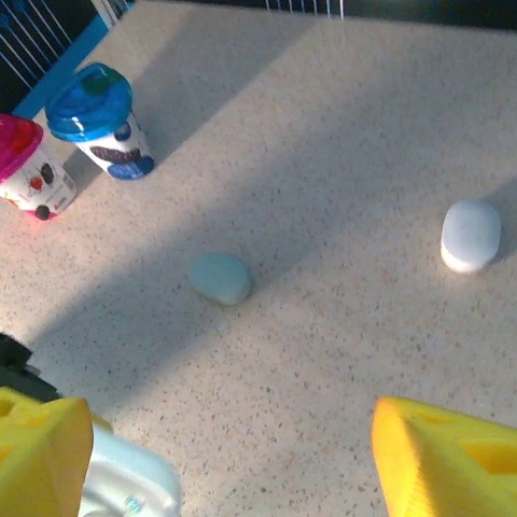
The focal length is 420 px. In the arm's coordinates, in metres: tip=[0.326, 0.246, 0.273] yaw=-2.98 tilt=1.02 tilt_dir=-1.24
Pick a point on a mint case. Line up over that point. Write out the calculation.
Mint case: at (221, 278)
Where the gripper would land: (330, 484)
Offset right in the image ≈ -0.073 m
Offset up in the image ≈ 0.167 m
Image right, in the arm's axes = (cos(yaw), sin(yaw)) = (cos(-2.98), sin(-2.98)) = (-0.987, -0.161)
Image up, in the arm's axes = (-sin(yaw), cos(yaw)) = (0.161, -0.987)
Move = offset right · image right + offset up · image up = -0.073 · (-0.987, -0.161) + 0.167 · (0.161, -0.987) = (0.099, -0.153) m
New position = tip + move = (0.326, 0.246) + (0.099, -0.153) = (0.425, 0.093) m
Length of the move = √(0.099² + (-0.153)²) = 0.182 m
Lined up already (within 0.02 m)? 0.182 ≥ 0.02, so no
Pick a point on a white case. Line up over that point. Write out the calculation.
White case: at (471, 235)
Where the gripper would land: (330, 484)
Offset right in the image ≈ 0.135 m
Offset up in the image ≈ 0.168 m
Image right, in the arm's axes = (cos(yaw), sin(yaw)) = (cos(-2.98), sin(-2.98)) = (-0.987, -0.161)
Image up, in the arm's axes = (-sin(yaw), cos(yaw)) = (0.161, -0.987)
Move = offset right · image right + offset up · image up = 0.135 · (-0.987, -0.161) + 0.168 · (0.161, -0.987) = (-0.106, -0.188) m
New position = tip + move = (0.326, 0.246) + (-0.106, -0.188) = (0.220, 0.058) m
Length of the move = √((-0.106)² + (-0.188)²) = 0.216 m
Lined up already (within 0.02 m)? 0.216 ≥ 0.02, so no
